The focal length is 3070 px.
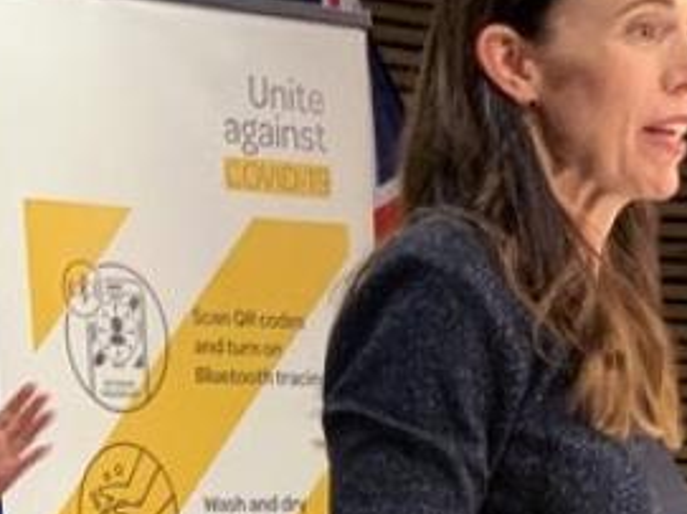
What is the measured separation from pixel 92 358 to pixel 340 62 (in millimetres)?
845

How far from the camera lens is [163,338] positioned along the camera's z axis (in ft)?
16.6

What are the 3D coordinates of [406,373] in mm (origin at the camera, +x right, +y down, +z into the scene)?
(38, 69, 1830)

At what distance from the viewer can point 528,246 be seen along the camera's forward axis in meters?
1.92

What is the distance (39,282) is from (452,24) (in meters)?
2.87

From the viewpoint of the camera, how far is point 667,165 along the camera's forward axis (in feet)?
6.45

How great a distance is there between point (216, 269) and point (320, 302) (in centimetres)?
27

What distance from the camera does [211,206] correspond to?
16.9 ft

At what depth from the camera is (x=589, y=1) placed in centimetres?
196

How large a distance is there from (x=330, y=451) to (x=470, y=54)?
294 mm

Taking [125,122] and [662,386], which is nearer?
[662,386]

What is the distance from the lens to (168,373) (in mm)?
5068

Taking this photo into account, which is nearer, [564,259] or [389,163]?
[564,259]

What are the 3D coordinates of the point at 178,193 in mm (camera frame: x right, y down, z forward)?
(-269, -104, 5096)

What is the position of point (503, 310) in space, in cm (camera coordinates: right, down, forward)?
(10, 3, 186)

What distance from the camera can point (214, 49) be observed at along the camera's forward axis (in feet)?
17.0

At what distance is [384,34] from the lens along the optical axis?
673 centimetres

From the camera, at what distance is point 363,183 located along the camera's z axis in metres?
5.47

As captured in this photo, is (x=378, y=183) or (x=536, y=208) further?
(x=378, y=183)

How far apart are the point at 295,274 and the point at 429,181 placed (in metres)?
3.31

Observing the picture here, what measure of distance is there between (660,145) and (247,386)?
3.27 m
